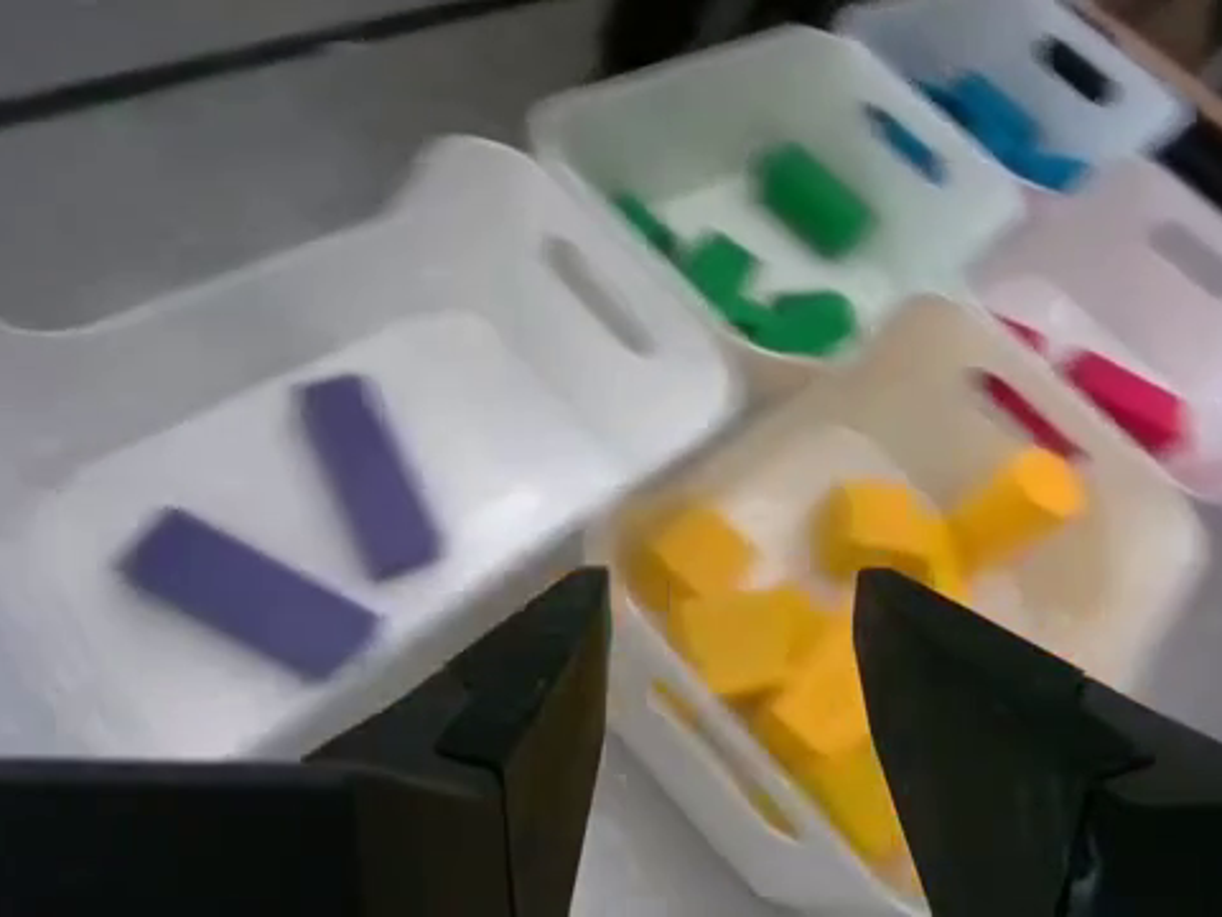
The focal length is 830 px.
How broad is the green block at <805, 194>? Report lengths in millimetres. Number only.
35

which of the red block at <1144, 406> and the long purple block at <194, 564> does the camera see from farther away
red block

How far off is the green block at <805, 194> from the long purple block at <194, 564>? Report lengths in millimetres. Number only.
325

What's the physical length of the green block at <805, 194>? Report lengths in millimetres. Number only.
67

